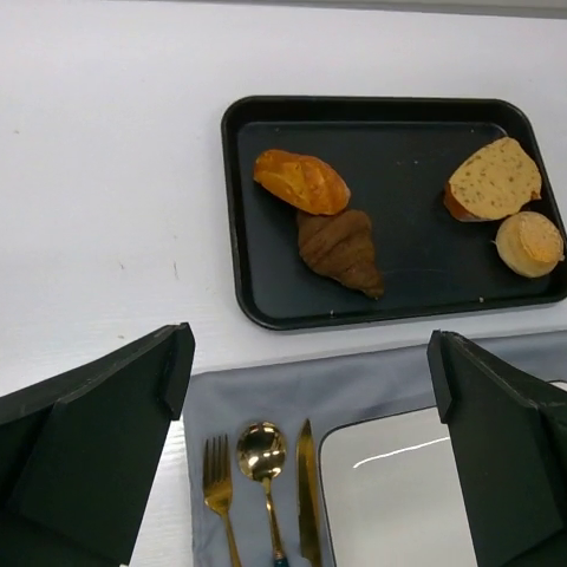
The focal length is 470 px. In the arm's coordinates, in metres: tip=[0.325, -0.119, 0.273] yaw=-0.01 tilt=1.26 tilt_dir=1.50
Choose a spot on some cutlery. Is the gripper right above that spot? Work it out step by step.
Cutlery: pixel (217, 484)
Going straight down, the gripper lands at: (257, 415)
Gap right in the picture ≈ -0.027 m
Gap up in the picture ≈ -0.052 m
Picture right, in the arm's axes = (cos(yaw), sin(yaw)) = (cos(-0.01), sin(-0.01)) = (1.000, -0.010)
Picture up, in the arm's axes = (-sin(yaw), cos(yaw)) = (0.010, 1.000)
Move = gap right * picture right + gap up * picture up = -0.027 * (1.000, -0.010) + (-0.052) * (0.010, 1.000) = (-0.028, -0.052) m
Goal = tip + move = (0.325, -0.119) + (-0.028, -0.052) = (0.297, -0.171) m
Length of the move = sqrt((-0.028)^2 + (-0.052)^2) = 0.059 m
Lined up (within 0.02 m)? 0.059 >= 0.02, so no
